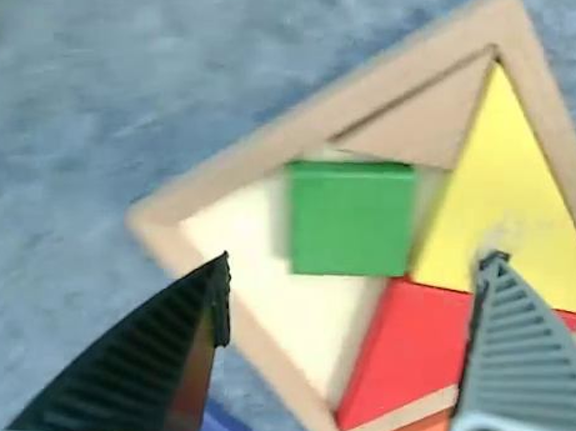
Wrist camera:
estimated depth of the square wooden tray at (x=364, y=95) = 14.3 cm
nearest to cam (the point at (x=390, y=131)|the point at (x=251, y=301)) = the point at (x=390, y=131)
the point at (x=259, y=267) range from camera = 17.9 cm
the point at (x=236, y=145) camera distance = 15.7 cm
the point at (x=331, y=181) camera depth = 15.5 cm
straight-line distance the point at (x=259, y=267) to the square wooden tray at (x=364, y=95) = 6.5 cm
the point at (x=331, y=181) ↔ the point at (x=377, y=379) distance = 7.7 cm
